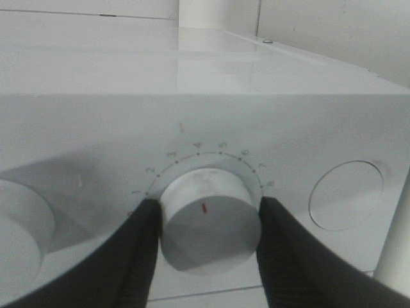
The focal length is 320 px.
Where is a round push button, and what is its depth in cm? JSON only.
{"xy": [346, 195], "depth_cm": 13.3}
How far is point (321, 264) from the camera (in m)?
0.08
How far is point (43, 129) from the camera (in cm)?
10.0
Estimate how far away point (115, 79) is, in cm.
11.3
